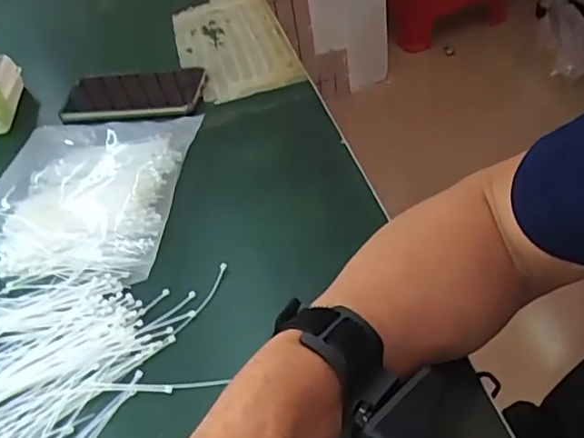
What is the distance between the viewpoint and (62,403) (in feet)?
1.272

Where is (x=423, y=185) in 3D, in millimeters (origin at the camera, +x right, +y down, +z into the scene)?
(447, -113, 1930)

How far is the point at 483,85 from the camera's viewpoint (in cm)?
152.9

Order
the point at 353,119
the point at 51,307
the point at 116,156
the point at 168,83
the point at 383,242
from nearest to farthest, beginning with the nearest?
the point at 383,242, the point at 51,307, the point at 116,156, the point at 168,83, the point at 353,119

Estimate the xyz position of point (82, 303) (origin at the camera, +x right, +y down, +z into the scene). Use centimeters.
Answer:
(-16.3, 6.6, 43.4)

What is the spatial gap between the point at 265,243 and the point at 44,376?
227mm

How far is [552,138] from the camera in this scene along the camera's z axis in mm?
351

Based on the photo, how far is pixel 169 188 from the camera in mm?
499

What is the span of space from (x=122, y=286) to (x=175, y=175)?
121 mm

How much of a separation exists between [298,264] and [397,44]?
3.859 ft

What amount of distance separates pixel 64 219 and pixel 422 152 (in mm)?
1492

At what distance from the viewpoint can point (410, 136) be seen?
178.9cm

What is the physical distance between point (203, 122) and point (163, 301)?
20.4cm

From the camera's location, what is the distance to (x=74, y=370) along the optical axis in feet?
1.317

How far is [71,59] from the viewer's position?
1.041 m

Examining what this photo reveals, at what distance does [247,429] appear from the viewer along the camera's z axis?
0.241 m

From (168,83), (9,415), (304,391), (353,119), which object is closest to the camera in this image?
(304,391)

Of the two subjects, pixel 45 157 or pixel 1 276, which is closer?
pixel 1 276

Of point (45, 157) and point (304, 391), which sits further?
point (45, 157)

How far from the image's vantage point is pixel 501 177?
367mm

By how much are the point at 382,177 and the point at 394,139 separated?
0.162 metres

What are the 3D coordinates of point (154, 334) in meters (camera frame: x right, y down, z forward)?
(-0.101, 0.085, 0.411)

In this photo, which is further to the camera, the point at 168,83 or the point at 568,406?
the point at 168,83
